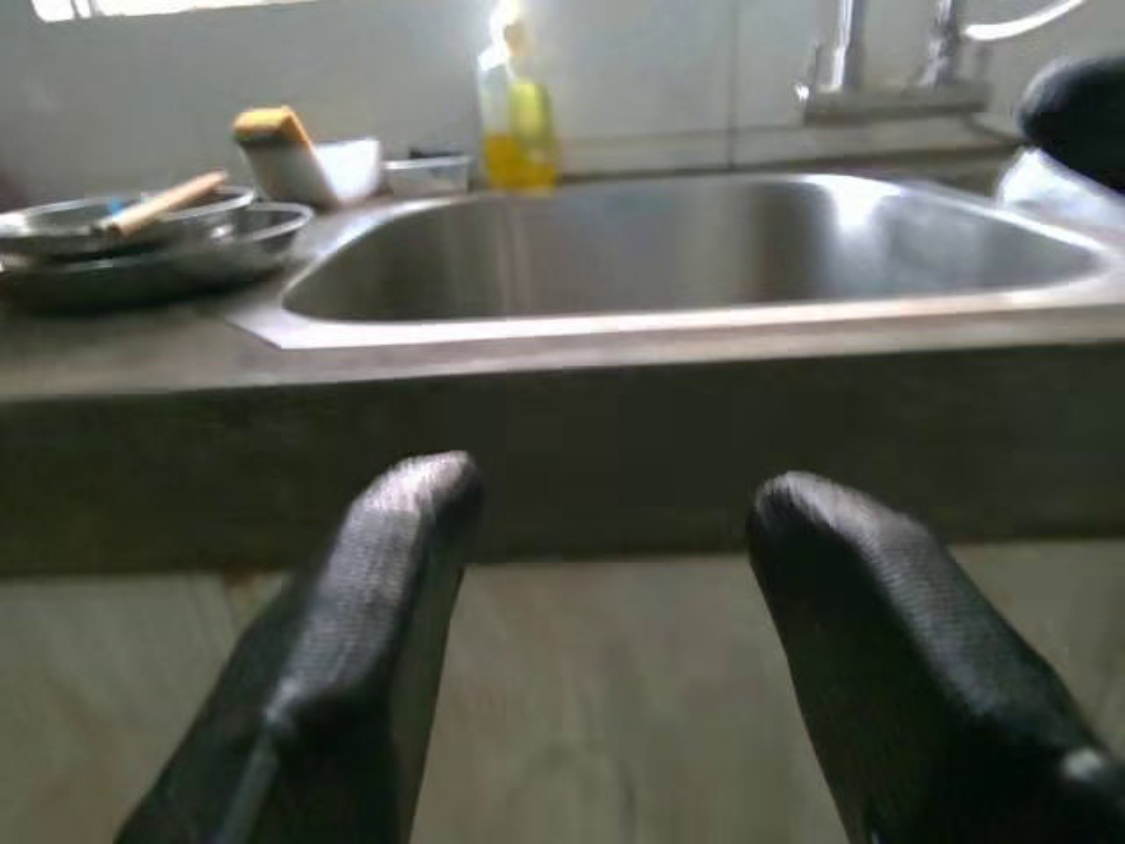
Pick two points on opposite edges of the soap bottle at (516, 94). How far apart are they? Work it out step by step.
True size ≈ 6.8 cm
Edge pixels: (478, 97), (547, 93)
Size in the image = √((547 - 478)² + (97 - 93)²) = 69 px
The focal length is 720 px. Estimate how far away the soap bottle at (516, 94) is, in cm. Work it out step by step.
Depth = focal length · true size / size in the image = 720 · 6.8 / 69 = 71.0 cm
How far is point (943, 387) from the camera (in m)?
0.25
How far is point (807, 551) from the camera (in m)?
0.09
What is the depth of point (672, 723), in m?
0.36
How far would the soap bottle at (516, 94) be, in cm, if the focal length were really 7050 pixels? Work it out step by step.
Depth = focal length · true size / size in the image = 7050 · 6.8 / 69 = 694.8 cm
